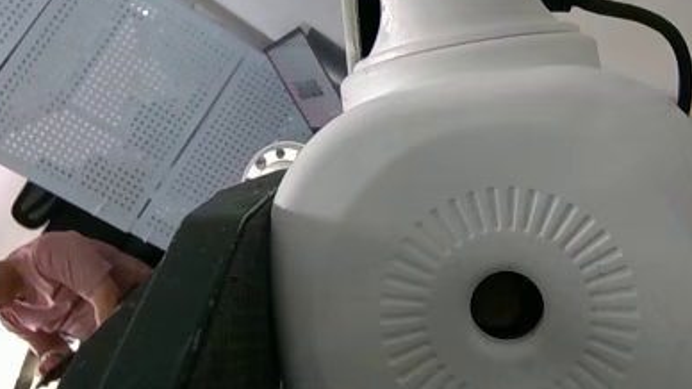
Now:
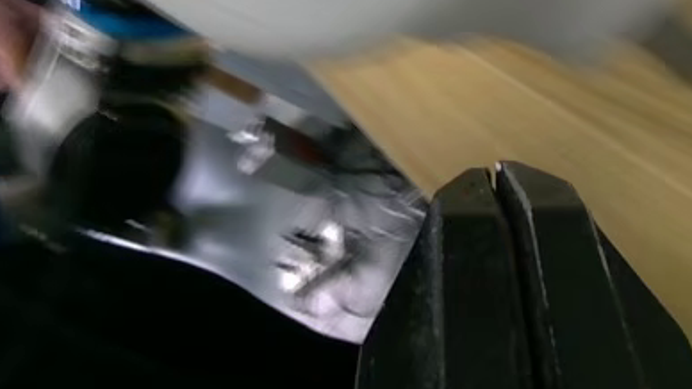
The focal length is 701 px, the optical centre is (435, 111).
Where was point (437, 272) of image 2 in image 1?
on the gripper
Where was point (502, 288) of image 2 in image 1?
on the gripper
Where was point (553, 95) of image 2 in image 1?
hidden
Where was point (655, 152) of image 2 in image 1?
out of view
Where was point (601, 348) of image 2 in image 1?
on the gripper
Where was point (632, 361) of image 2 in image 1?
on the gripper
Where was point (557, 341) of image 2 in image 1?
on the gripper
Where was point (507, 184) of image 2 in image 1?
on the gripper
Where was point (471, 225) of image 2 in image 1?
on the gripper
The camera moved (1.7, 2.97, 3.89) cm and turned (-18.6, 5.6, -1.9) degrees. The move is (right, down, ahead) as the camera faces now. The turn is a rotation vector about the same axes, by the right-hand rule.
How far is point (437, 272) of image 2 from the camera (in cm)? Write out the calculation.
Same point in image 1: it moves with the camera, so can't triangulate
Depth ≈ 7.0 cm
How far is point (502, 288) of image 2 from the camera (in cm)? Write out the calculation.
Same point in image 1: it moves with the camera, so can't triangulate
Depth ≈ 6.8 cm
